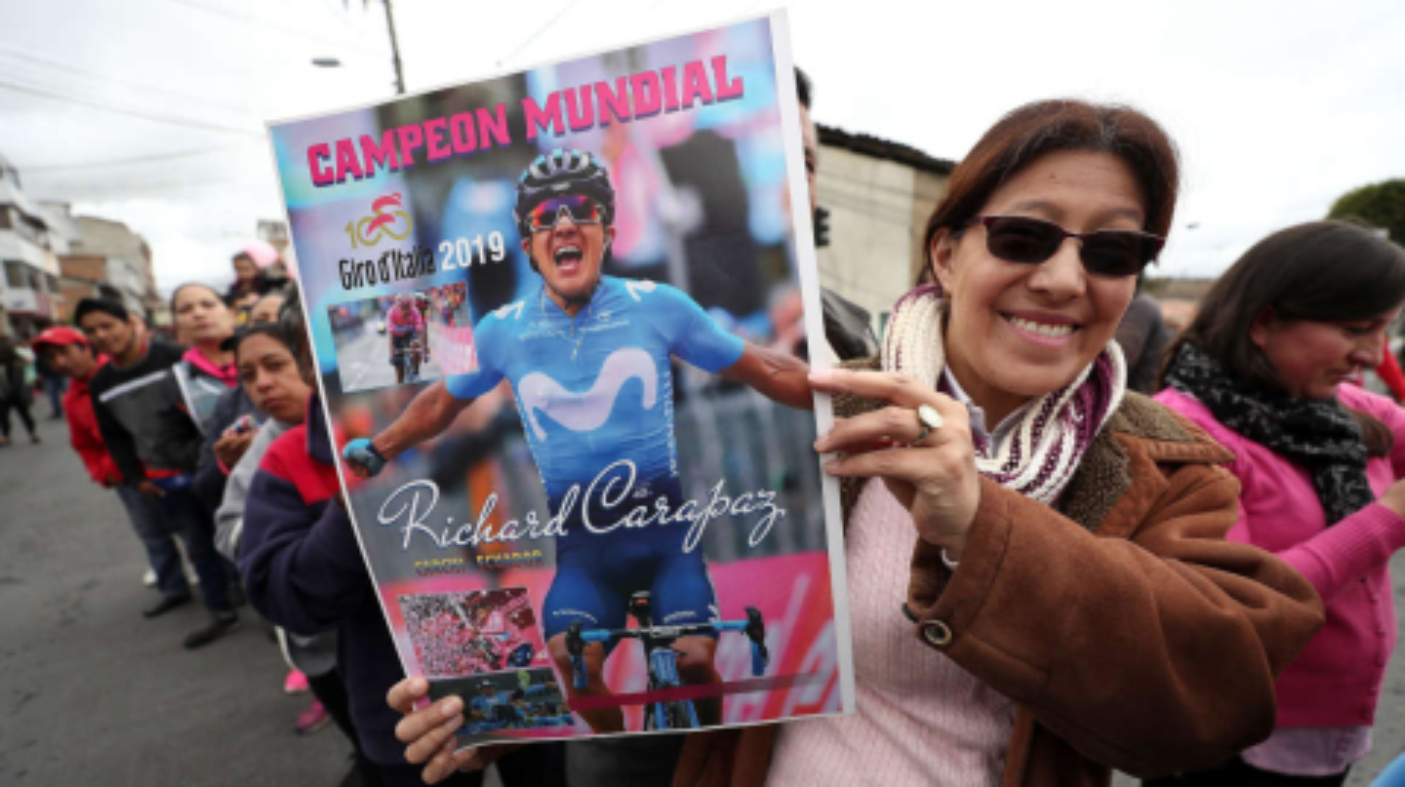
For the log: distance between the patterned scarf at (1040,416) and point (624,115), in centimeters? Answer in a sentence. A straight line from the patterned scarf at (1040,416) to point (624,115) would be 42.2 cm long.
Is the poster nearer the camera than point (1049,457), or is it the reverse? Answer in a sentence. In this photo, of the poster and point (1049,457), the one closer to the camera is the poster.
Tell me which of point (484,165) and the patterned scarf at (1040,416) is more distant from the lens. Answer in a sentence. For point (484,165) versus the patterned scarf at (1040,416), the deeper object is the patterned scarf at (1040,416).
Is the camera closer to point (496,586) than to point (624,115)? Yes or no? No
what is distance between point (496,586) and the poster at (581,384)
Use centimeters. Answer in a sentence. From point (496,586) to the poster at (581,384) it is 17.6 cm.
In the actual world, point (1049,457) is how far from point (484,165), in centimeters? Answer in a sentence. The direct distance between point (1049,457) and point (484,165) works out to 49.2 cm.
